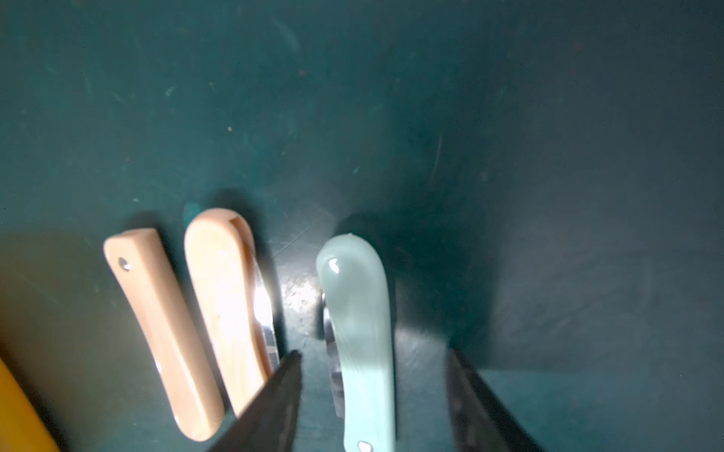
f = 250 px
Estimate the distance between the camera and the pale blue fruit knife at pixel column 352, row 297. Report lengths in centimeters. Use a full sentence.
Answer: The pale blue fruit knife at pixel column 352, row 297 lies at roughly 8.3 cm from the camera.
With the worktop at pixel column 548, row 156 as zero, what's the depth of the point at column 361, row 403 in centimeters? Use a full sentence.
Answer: The distance from the camera to the point at column 361, row 403 exceeds that to the worktop at pixel column 548, row 156 by 2.9 cm.
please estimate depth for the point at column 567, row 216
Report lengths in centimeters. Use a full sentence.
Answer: The camera sees the point at column 567, row 216 at a depth of 7.4 cm.
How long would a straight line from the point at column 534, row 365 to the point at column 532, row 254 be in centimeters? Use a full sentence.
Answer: A straight line from the point at column 534, row 365 to the point at column 532, row 254 would be 4.0 cm long.
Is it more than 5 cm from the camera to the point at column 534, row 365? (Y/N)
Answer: Y
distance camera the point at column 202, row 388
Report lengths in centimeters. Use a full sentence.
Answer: The point at column 202, row 388 sits 11.4 cm from the camera.
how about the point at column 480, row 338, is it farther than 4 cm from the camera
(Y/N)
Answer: Y
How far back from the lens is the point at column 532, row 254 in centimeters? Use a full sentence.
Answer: Along the camera's viewing axis, the point at column 532, row 254 is 7.9 cm out.
